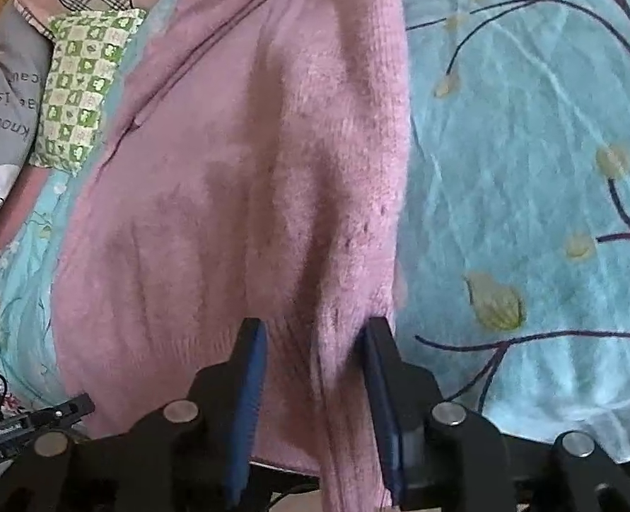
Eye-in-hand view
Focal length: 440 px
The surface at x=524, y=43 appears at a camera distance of 8.9 centimetres.
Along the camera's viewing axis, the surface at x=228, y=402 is 8.6 centimetres out.
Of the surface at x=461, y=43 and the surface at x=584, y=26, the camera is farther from the surface at x=461, y=43.
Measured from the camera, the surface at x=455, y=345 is 9.9 centimetres away.
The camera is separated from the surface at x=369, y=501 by 11.2 centimetres.
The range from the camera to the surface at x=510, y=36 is 9.4 centimetres.
